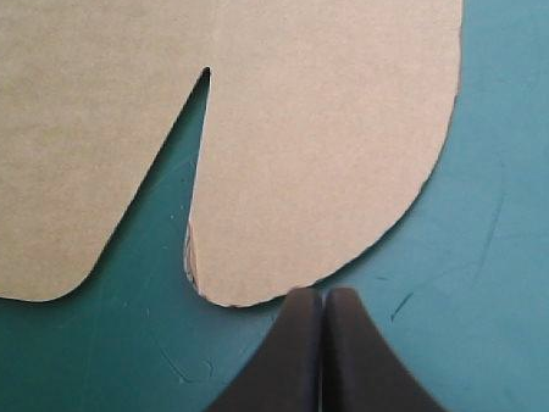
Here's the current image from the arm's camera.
[request] After going 3 inches forward, am I still short of the rounded ear? Answer yes or no.
[reply] yes
